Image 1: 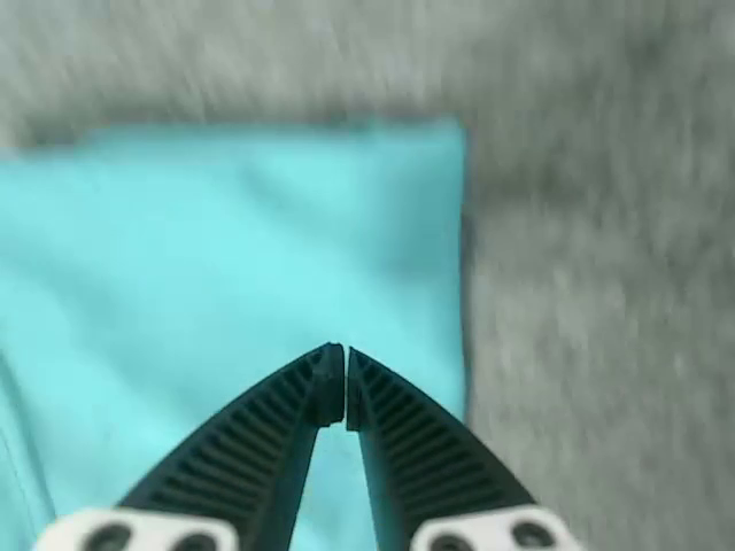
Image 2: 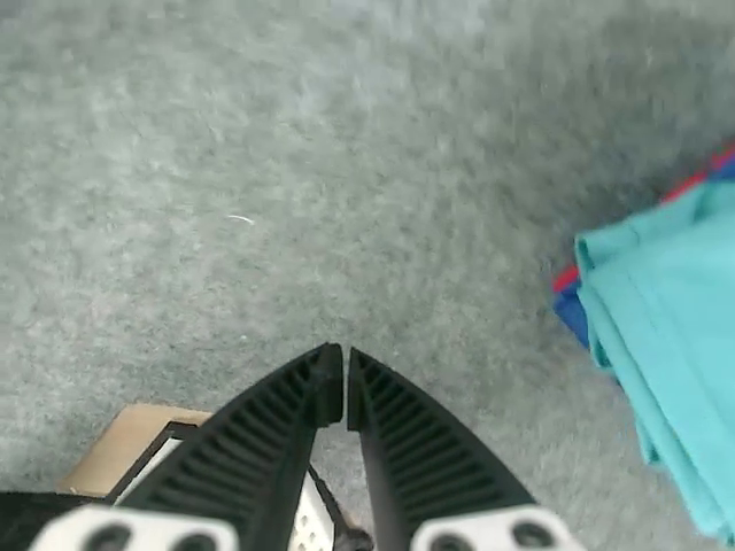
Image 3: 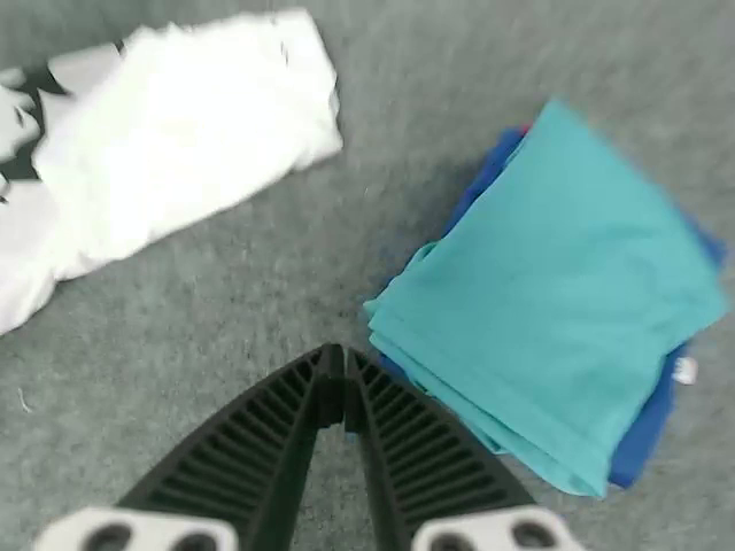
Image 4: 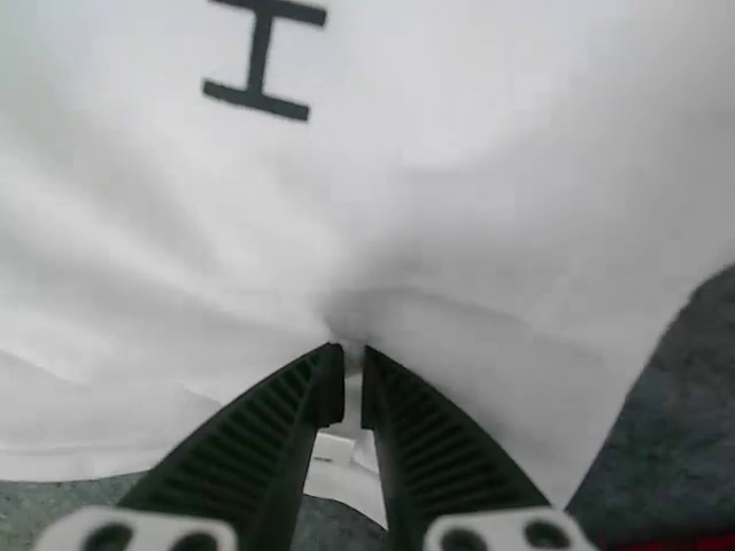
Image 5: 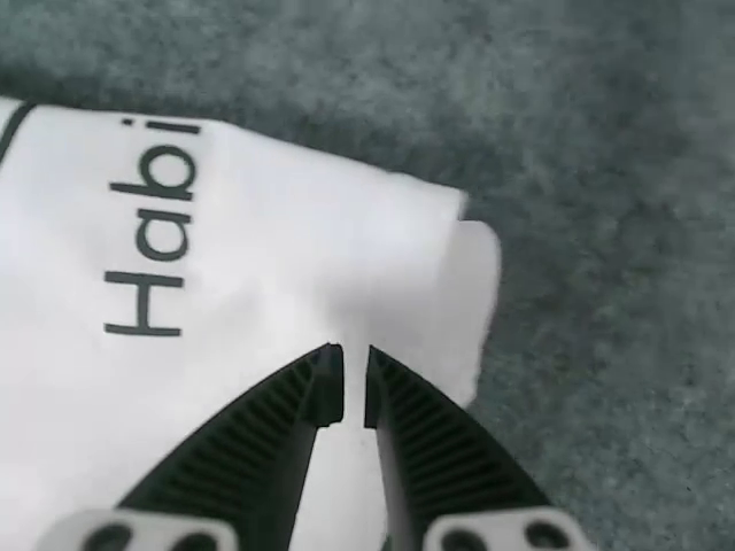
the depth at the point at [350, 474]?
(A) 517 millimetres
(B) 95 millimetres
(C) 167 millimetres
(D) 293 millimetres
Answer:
(C) 167 millimetres
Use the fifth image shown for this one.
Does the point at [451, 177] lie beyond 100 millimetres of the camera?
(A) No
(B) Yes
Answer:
(B) Yes
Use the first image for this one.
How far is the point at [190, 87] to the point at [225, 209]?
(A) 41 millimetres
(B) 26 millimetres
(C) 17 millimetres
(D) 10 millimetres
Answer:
(A) 41 millimetres
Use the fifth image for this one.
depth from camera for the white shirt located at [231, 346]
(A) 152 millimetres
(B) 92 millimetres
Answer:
(A) 152 millimetres
